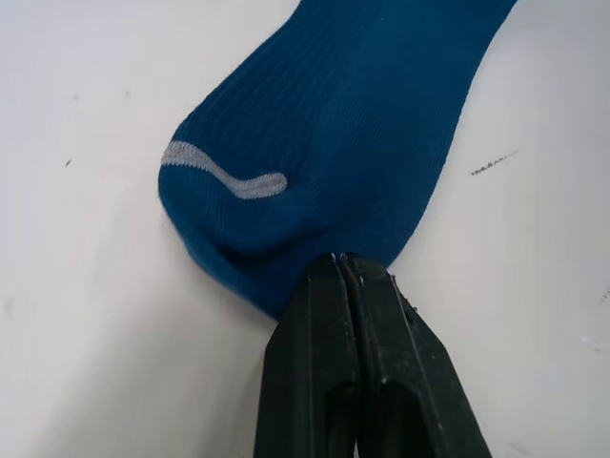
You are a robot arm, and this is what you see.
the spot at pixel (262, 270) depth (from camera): 0.09m
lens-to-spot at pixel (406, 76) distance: 0.13m
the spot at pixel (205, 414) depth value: 0.08m
